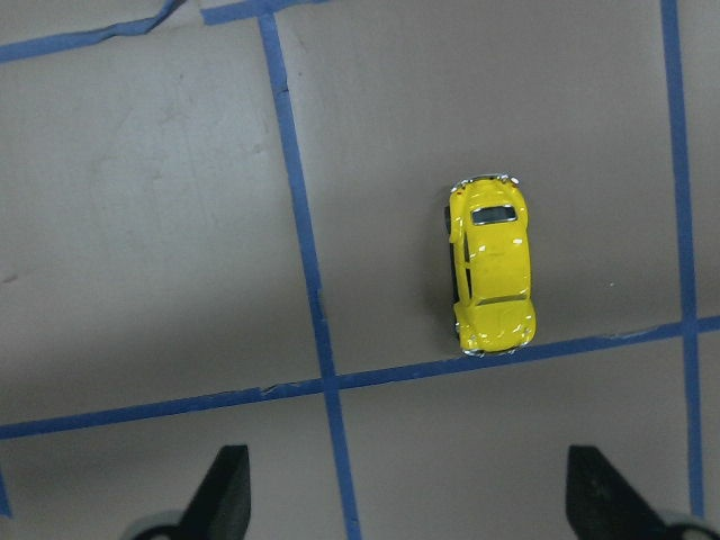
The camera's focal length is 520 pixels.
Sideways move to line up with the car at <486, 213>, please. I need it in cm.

5.8 to the right

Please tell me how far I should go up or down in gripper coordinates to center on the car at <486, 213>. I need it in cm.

7.5 up

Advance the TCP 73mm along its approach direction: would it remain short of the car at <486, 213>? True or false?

true

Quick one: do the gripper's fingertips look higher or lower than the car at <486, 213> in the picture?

lower

